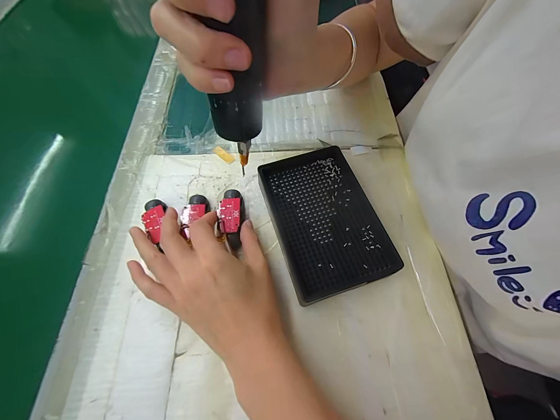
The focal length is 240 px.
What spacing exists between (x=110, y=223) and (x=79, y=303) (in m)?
0.08

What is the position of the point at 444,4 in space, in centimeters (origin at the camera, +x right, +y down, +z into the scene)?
(13.3, -16.7, 19.2)

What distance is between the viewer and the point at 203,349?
7.65 inches

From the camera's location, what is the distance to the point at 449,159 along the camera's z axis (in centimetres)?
19.9

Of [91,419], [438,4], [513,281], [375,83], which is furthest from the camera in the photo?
[375,83]

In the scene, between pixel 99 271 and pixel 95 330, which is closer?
pixel 95 330

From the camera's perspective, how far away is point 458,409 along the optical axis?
180 mm

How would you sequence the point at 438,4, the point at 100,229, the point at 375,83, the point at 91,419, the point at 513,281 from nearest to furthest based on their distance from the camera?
the point at 513,281
the point at 91,419
the point at 438,4
the point at 100,229
the point at 375,83

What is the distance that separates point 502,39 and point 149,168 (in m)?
0.33

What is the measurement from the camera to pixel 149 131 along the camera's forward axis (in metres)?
0.30

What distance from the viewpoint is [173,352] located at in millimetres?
194

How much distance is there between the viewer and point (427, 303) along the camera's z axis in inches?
8.31

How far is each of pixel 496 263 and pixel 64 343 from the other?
327 mm

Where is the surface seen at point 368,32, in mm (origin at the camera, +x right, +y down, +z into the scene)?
(95, -191, 255)

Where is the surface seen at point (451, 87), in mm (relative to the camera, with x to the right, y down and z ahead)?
(138, -98, 190)

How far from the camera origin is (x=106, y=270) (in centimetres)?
22.2

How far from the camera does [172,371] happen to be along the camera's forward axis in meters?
0.19

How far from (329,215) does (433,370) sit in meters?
0.15

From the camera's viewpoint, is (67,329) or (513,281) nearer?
(513,281)

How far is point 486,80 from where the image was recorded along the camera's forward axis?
0.545 feet

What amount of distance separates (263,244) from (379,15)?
26.0cm

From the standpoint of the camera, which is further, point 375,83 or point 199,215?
point 375,83

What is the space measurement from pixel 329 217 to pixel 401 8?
20.1cm
